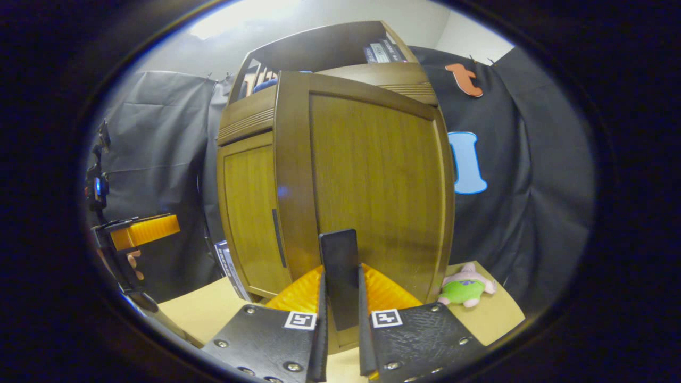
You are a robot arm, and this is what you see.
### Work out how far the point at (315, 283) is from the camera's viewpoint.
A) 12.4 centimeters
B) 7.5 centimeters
A)

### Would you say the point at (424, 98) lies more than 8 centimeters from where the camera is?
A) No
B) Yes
B)

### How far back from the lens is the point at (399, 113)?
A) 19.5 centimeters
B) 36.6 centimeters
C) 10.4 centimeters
A)

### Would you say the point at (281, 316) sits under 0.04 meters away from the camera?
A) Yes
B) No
B)

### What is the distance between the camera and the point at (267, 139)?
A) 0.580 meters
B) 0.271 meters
B)

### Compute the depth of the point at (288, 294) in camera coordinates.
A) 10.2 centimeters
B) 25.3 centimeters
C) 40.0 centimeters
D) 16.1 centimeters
A)

